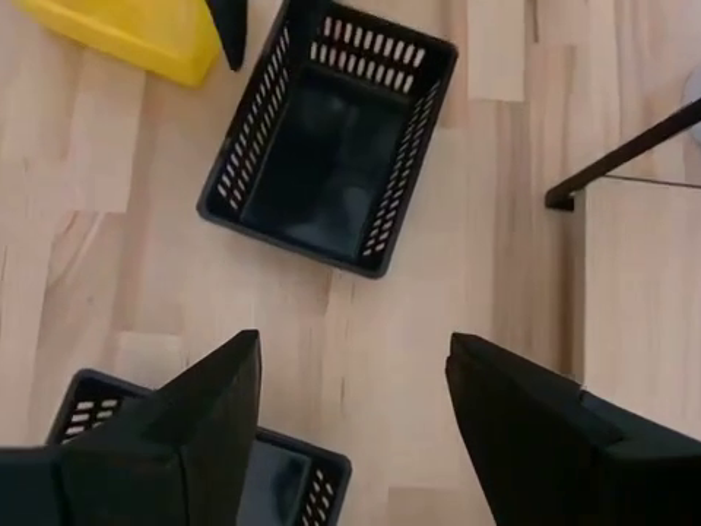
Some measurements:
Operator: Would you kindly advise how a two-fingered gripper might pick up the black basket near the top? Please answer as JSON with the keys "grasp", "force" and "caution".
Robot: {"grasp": "pinch one side wall at the rim, with one finger inside and one outside", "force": "gentle to moderate", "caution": "lift slowly and keep it level, as holding one side may make it tilt"}
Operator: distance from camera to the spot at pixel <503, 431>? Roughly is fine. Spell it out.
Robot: Eight centimetres
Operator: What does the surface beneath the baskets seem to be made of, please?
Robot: The surface seems to be made of light-coloured wood, or a material with a wood-like finish.
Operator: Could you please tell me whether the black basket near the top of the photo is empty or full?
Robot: The black basket near the top appears to be empty.
